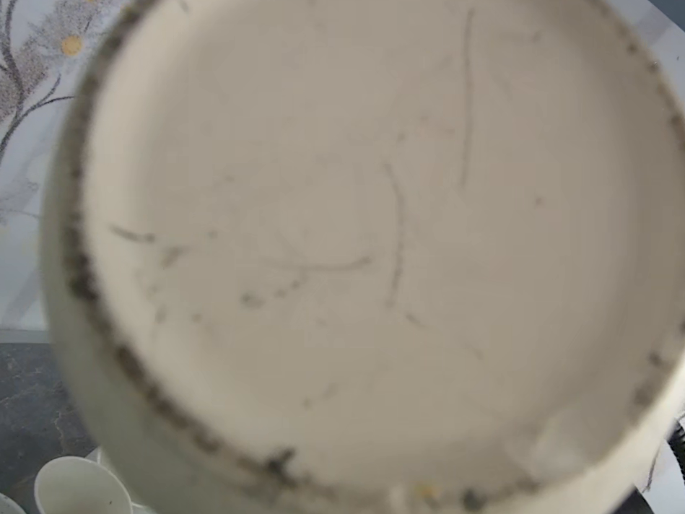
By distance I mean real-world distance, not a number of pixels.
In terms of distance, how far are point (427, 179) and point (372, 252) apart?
0.034 feet

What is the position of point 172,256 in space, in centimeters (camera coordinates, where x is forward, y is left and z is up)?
(5.4, 1.8, 0.0)

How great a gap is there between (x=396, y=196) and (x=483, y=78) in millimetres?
18

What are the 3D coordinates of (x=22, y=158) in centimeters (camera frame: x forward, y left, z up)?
(54.3, 32.3, 9.0)

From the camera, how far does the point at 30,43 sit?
1.574ft

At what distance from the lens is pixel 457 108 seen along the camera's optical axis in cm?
5.8

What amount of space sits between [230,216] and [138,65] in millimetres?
20

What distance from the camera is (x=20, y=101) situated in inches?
19.89

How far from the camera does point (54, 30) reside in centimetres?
48.7

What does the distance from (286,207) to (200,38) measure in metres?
0.023

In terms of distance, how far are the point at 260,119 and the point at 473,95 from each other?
0.025 meters

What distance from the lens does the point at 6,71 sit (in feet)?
1.577

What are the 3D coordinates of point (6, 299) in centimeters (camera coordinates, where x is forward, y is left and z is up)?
(64.3, 41.2, -5.3)

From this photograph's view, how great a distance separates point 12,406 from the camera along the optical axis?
0.547 meters

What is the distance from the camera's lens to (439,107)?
0.191 ft

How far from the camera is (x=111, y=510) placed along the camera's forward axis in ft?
1.337

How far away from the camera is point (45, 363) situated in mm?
634
